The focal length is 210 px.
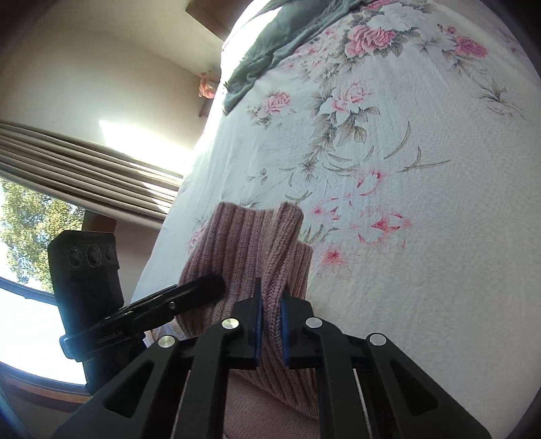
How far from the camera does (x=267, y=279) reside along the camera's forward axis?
11.0cm

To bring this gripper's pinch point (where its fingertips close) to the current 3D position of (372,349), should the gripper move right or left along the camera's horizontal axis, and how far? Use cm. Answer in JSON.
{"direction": "right", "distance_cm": 3.6}

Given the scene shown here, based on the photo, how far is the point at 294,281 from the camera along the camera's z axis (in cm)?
14.5

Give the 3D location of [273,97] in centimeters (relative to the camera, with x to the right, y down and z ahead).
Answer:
(0.8, -37.4, 49.2)

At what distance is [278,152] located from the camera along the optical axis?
1.357 feet

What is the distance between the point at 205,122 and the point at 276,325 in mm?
1665

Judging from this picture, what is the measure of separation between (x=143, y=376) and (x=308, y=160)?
370 mm

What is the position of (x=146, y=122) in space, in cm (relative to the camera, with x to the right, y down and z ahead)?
(-83.1, -72.5, 105.7)

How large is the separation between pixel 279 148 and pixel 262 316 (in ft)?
1.283

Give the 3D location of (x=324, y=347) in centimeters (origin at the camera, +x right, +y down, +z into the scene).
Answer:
(2.0, 4.3, 6.5)

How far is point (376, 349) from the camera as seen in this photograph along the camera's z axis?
0.060 metres

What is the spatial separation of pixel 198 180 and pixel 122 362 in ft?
1.857

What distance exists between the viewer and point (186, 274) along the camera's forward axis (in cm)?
14.2

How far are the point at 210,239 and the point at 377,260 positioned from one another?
0.166 meters

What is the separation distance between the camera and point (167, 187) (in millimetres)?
1052

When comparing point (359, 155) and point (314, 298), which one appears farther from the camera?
point (359, 155)

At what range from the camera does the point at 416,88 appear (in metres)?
0.212

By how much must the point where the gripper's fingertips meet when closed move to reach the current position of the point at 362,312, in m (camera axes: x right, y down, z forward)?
(0.090, 0.045, 0.052)

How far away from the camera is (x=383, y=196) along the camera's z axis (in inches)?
8.82

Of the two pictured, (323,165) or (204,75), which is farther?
(204,75)

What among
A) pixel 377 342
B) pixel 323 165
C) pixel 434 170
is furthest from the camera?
pixel 323 165

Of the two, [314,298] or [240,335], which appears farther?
[314,298]

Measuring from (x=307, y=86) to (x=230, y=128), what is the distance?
268 millimetres

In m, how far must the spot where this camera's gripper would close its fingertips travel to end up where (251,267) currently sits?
0.020

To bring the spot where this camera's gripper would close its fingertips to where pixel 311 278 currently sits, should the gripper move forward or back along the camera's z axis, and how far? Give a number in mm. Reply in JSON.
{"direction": "forward", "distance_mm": 107}

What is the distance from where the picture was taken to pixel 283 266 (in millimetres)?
111

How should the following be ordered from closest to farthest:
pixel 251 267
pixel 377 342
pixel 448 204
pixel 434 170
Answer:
pixel 377 342, pixel 251 267, pixel 448 204, pixel 434 170
